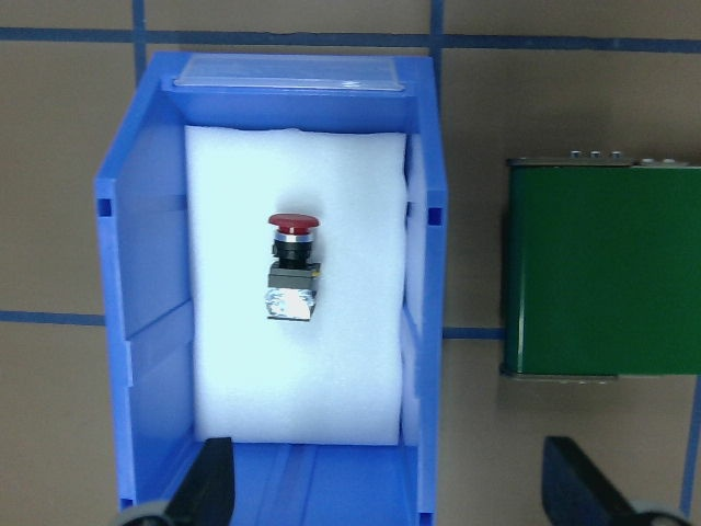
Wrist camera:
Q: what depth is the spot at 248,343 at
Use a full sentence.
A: Measured from the camera, the spot at 248,343 is 415 millimeters away.
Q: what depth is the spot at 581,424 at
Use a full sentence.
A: Measured from the camera, the spot at 581,424 is 453 millimeters away.
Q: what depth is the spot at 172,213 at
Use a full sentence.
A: Measured from the camera, the spot at 172,213 is 375 millimeters away.
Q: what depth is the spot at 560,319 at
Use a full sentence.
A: Measured from the camera, the spot at 560,319 is 366 millimeters away.
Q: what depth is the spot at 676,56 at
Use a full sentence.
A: Measured from the camera, the spot at 676,56 is 401 millimeters away.
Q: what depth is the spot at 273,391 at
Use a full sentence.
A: Measured from the camera, the spot at 273,391 is 420 millimeters away.
